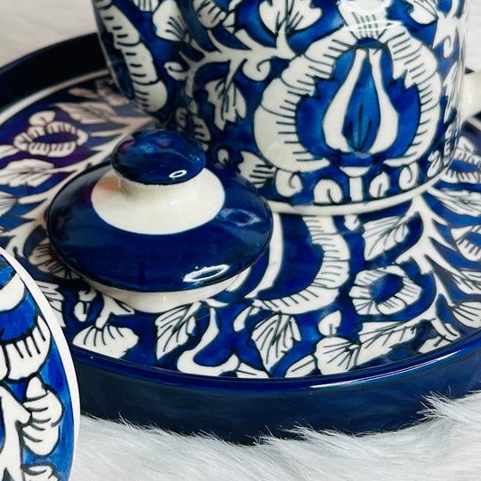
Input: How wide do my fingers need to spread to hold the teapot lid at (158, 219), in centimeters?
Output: 6.7 cm
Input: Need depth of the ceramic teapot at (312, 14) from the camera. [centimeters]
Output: 60.1 cm
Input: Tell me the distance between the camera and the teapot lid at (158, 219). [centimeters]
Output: 58.5 cm
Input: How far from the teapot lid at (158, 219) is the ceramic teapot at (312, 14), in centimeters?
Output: 8.0 cm
